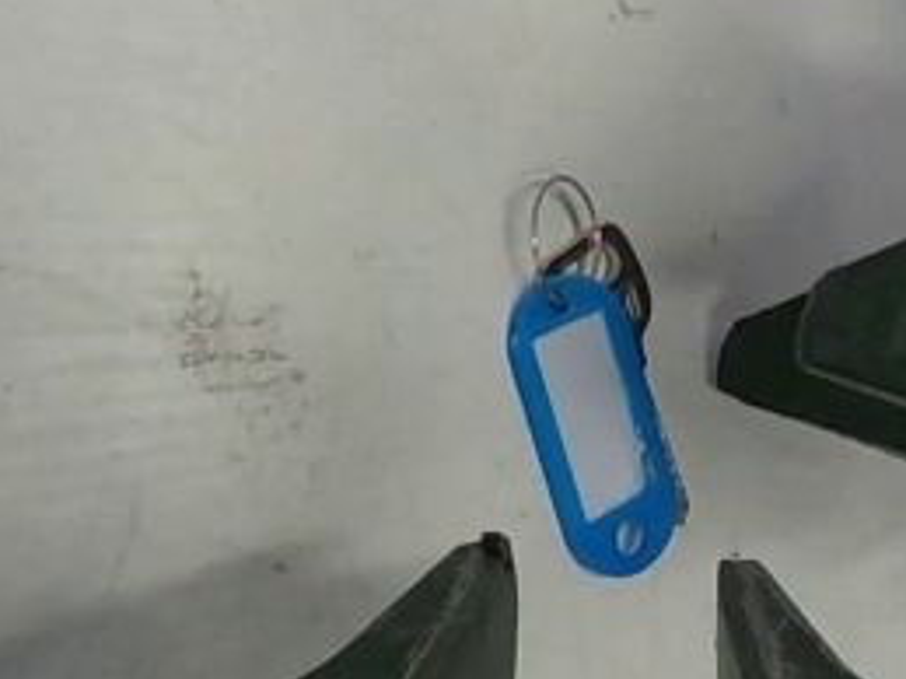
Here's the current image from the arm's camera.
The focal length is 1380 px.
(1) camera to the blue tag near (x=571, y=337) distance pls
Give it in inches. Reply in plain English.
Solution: Seen from the camera, the blue tag near (x=571, y=337) lies at a depth of 8.4 inches.
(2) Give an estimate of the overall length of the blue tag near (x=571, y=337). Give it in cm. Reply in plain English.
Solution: Measured along its longest side, the blue tag near (x=571, y=337) is about 4.9 centimetres.
